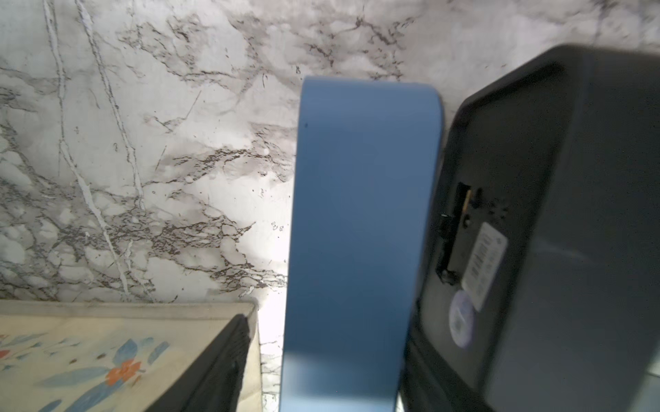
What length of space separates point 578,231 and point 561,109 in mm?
33

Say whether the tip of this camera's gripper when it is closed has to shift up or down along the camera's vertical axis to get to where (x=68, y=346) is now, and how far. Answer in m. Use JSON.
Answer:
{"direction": "down", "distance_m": 0.054}

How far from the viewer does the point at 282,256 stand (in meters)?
0.186

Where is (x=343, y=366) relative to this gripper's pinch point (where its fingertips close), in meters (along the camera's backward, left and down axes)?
(0.018, -0.007, 0.001)

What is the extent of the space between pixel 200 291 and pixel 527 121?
0.760 ft

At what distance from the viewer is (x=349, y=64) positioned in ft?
0.531

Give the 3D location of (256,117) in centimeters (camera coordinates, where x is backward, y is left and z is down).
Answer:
(-17.2, 4.9, -5.8)

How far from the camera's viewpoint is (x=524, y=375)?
0.072 m

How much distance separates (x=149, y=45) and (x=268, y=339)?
0.234 metres

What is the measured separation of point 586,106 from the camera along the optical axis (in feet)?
0.197

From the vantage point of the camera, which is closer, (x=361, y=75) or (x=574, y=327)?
(x=574, y=327)

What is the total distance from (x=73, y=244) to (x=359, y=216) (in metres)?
0.264

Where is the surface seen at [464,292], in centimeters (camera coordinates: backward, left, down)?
(-10.1, -6.3, 3.8)

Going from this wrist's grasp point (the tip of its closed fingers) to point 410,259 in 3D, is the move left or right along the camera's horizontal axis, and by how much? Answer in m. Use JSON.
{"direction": "right", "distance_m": 0.026}

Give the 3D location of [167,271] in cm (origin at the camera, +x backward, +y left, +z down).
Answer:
(-19.6, 13.1, 5.6)

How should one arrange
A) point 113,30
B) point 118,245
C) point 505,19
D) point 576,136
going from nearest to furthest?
point 576,136, point 505,19, point 113,30, point 118,245

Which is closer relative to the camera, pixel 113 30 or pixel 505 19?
pixel 505 19

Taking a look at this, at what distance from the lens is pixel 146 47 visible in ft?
0.563

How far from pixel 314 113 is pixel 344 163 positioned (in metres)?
0.015

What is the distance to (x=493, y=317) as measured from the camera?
7.9 centimetres

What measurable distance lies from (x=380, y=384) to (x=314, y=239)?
0.172ft

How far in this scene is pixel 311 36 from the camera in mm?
161

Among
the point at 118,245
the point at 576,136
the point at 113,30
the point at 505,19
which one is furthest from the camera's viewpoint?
the point at 118,245

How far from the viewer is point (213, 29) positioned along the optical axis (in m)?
0.166

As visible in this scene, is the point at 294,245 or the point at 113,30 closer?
the point at 294,245

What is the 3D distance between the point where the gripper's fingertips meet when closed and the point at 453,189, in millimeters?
107

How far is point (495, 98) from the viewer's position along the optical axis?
108 mm
